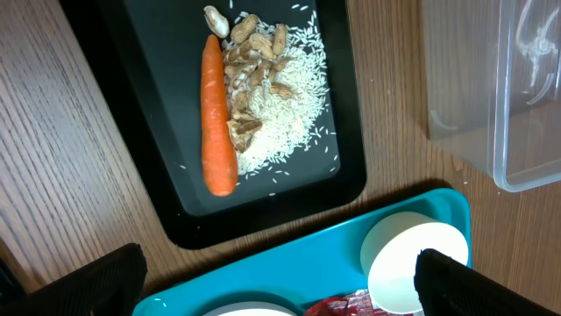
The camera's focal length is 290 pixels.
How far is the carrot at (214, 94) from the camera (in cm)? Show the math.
True span ≈ 13.4 cm
Edges: (211, 35), (221, 195)
Span in pixels = √((221 − 211)² + (195 − 35)²) = 160 px
Distance from the camera = focal length × true span ÷ span in pixels = 290 × 13.4 ÷ 160 = 24.3 cm
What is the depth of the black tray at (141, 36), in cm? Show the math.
True span ≈ 19.3 cm
Edges: (118, 125), (356, 96)
Span in pixels = √((356 − 118)² + (125 − 96)²) = 240 px
Distance from the camera = focal length × true span ÷ span in pixels = 290 × 19.3 ÷ 240 = 23.3 cm
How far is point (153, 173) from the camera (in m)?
0.25
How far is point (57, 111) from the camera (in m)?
0.23
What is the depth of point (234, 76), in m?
0.23
